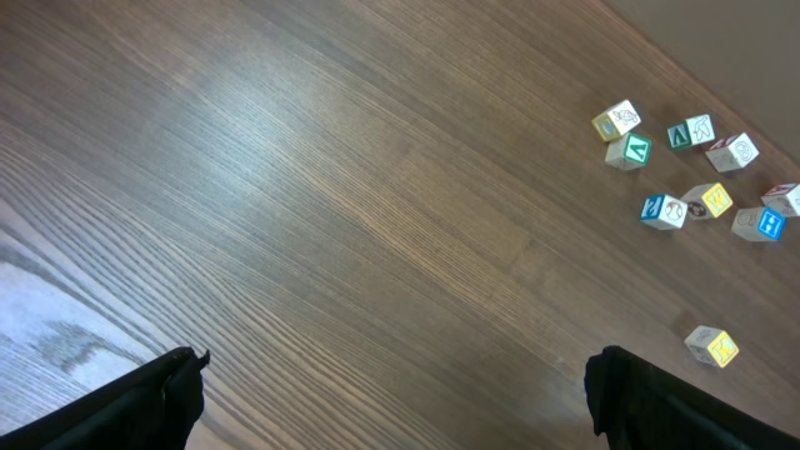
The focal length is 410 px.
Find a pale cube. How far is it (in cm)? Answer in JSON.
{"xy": [709, 343], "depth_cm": 44.2}
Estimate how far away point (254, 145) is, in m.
0.411
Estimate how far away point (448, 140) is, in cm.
44.3
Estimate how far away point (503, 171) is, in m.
0.450
